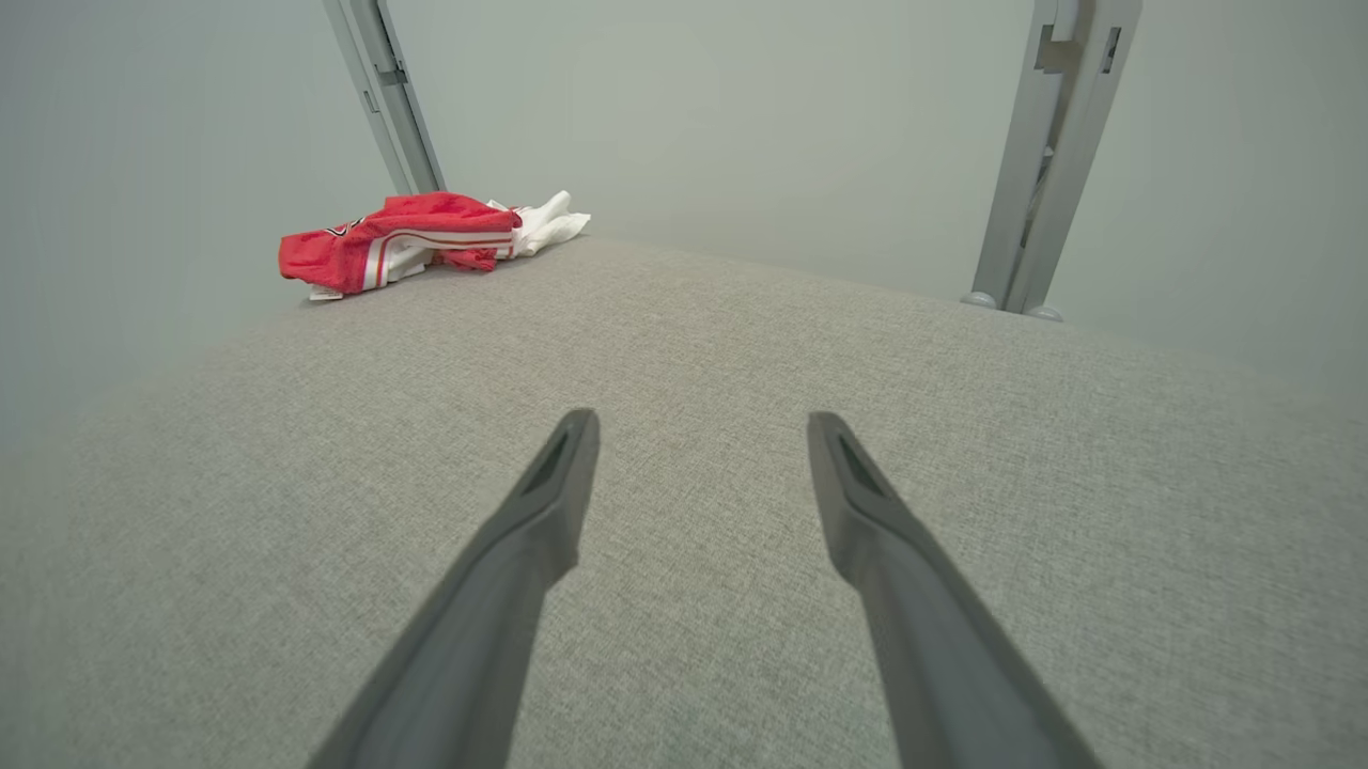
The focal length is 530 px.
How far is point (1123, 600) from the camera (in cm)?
16.4
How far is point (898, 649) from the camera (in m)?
0.068
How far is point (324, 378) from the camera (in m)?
0.327
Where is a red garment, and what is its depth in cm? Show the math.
Location: (344, 257)
Edge pixels: (278, 261), (519, 220)
Apparent span = √((519 - 278)² + (261 - 220)²) = 244 px
Physical span ≈ 20.1 cm
Depth = focal length · physical span / apparent span = 530 · 20.1 / 244 = 43.7 cm
